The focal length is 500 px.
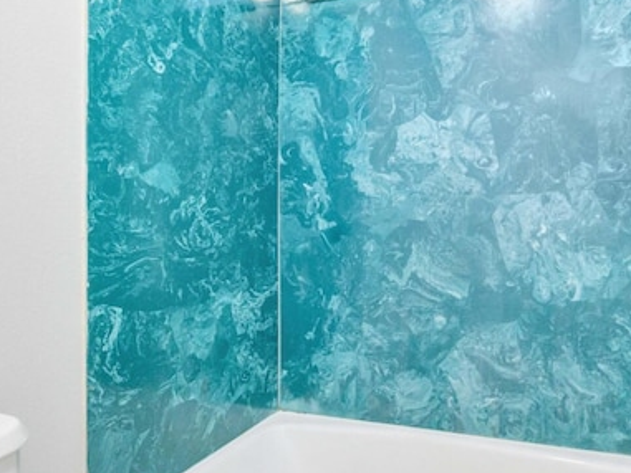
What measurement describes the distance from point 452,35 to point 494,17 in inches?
5.8

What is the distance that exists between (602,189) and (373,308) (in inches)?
34.8

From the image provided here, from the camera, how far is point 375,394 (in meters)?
1.85

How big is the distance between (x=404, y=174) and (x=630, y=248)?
78cm

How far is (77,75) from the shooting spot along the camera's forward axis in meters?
1.27

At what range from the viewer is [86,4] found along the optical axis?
4.21 ft

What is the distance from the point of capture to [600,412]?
1476mm

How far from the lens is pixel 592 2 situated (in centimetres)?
146

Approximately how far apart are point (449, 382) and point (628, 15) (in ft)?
4.35

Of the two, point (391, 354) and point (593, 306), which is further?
point (391, 354)

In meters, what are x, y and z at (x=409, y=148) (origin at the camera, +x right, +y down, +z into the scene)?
(0.34, -0.31, 1.76)

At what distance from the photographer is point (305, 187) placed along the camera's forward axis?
1.95 metres

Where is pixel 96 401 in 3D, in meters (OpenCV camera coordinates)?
(-0.51, 0.40, 1.32)

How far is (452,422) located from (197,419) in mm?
839

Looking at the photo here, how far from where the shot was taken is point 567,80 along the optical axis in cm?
150

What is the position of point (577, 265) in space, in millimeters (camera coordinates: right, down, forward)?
(838, 94, 1500)

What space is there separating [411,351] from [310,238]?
57 cm

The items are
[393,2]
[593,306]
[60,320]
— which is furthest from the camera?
[393,2]

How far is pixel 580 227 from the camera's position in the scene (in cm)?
149

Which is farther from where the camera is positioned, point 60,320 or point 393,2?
point 393,2

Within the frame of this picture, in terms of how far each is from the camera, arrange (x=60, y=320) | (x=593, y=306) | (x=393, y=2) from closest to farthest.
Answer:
(x=60, y=320)
(x=593, y=306)
(x=393, y=2)

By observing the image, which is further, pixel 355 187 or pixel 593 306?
pixel 355 187

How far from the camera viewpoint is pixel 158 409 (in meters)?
1.48
